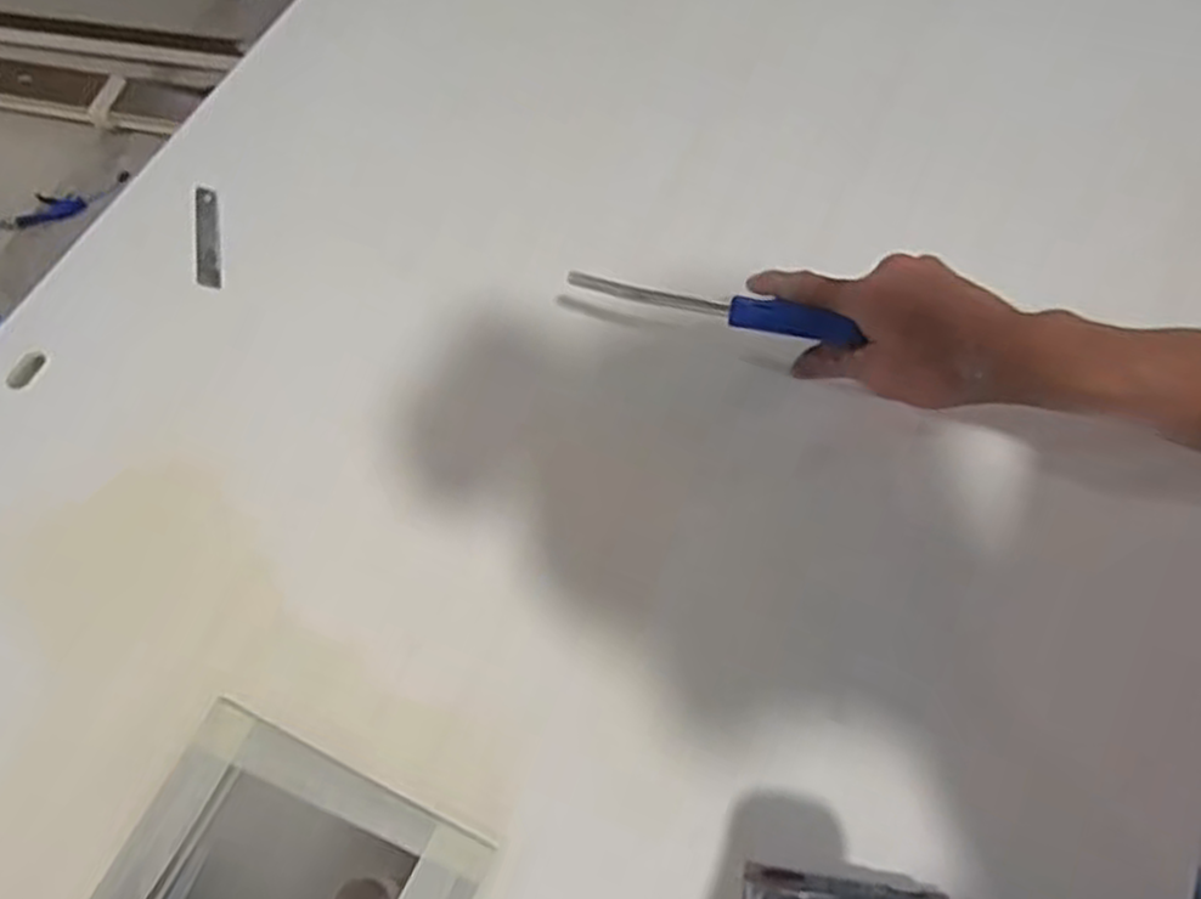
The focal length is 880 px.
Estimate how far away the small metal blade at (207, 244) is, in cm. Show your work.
Edges: (206, 187), (209, 288)
Real size ≈ 7.7 cm
Size in pixels = √((209 - 206)² + (288 - 187)²) = 101 px
Depth = focal length × real size / size in pixels = 880 × 7.7 / 101 = 67.1 cm
